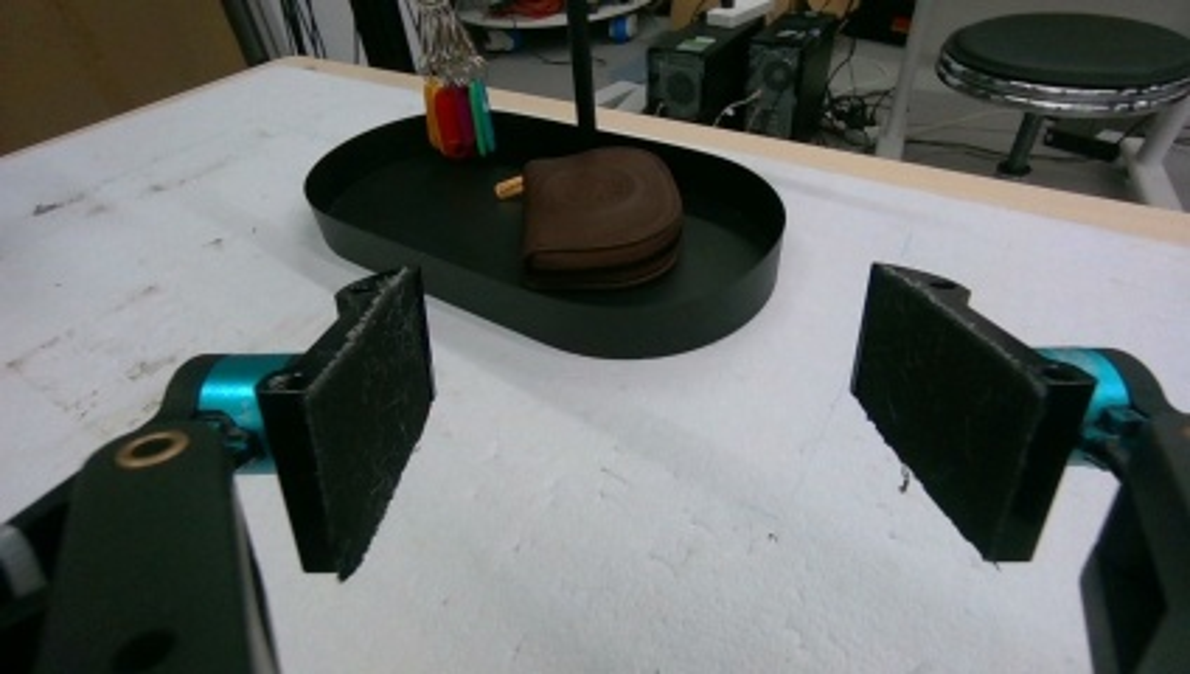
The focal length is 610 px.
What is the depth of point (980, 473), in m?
0.081
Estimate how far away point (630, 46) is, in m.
2.684
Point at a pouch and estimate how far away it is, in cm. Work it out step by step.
Position in the image: (604, 217)
Opposite edges: (527, 221), (684, 216)
Size in pixels = sqrt((684 - 527)^2 + (221 - 216)^2) = 157 px
Real size ≈ 8.1 cm
Depth = focal length * real size / size in pixels = 610 * 8.1 / 157 = 31.5 cm
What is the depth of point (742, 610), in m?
0.186
